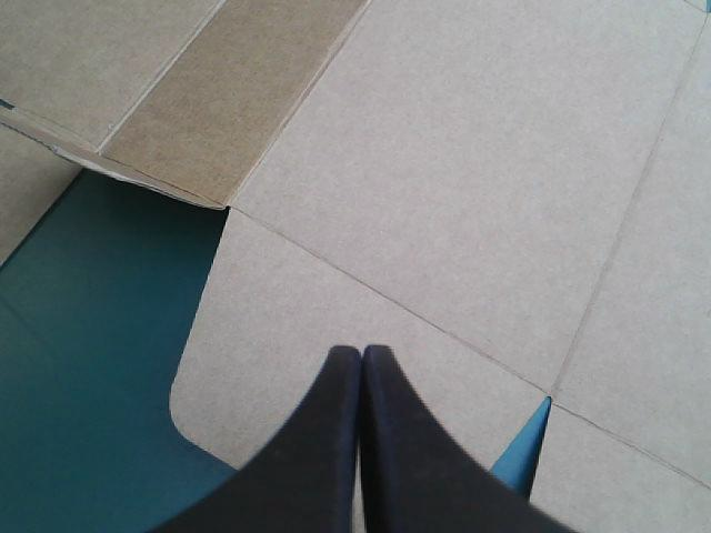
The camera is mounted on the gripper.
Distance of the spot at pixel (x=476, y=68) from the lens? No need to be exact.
34 cm.
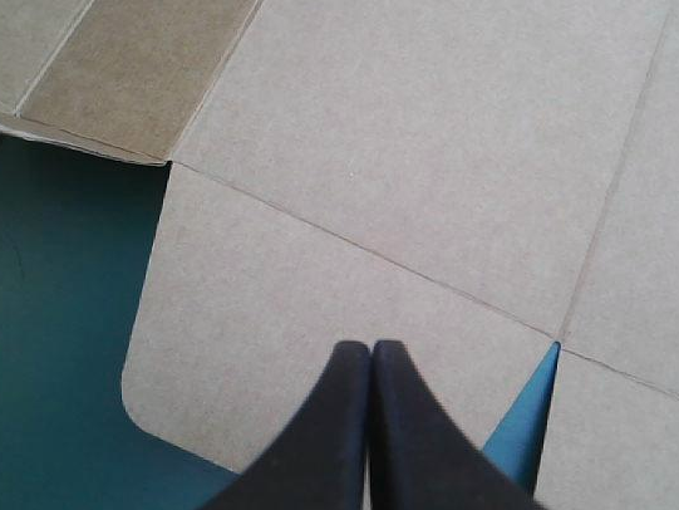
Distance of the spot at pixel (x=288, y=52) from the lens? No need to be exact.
31 cm.
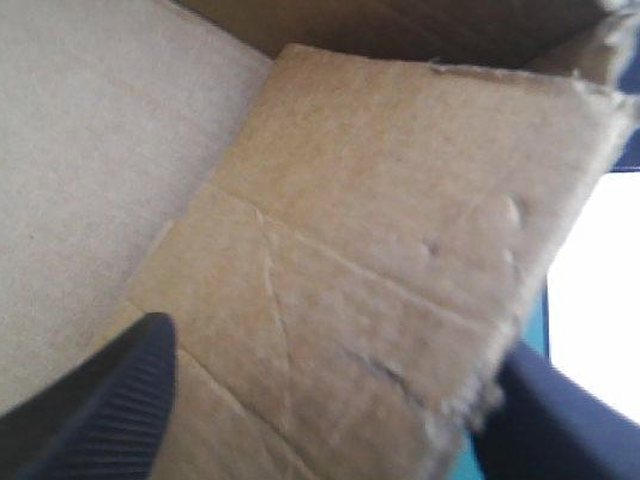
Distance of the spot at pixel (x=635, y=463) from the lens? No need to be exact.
7 cm.
